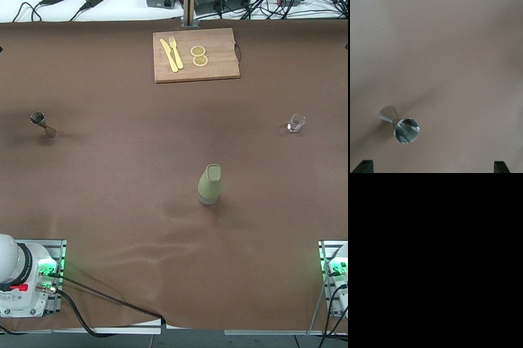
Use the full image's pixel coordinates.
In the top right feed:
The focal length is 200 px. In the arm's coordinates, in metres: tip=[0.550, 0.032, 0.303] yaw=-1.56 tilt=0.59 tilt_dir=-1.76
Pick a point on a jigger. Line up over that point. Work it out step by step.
Jigger: pixel (401, 125)
Spot straight below the gripper: (359, 93)
Offset right in the picture ≈ 0.051 m
Offset up in the picture ≈ -0.052 m
Picture right, in the arm's axes = (cos(yaw), sin(yaw)) = (cos(-1.56), sin(-1.56)) = (0.011, -1.000)
Picture up, in the arm's axes = (-sin(yaw), cos(yaw)) = (1.000, 0.011)
Move = offset right × picture right + offset up × picture up = 0.051 × (0.011, -1.000) + (-0.052) × (1.000, 0.011) = (-0.051, -0.052) m
Goal = tip + move = (0.550, 0.032) + (-0.051, -0.052) = (0.499, -0.020) m
Length of the move = √((-0.051)² + (-0.052)²) = 0.073 m
Already lined up (within 0.02 m)? 0.073 ≥ 0.02, so no
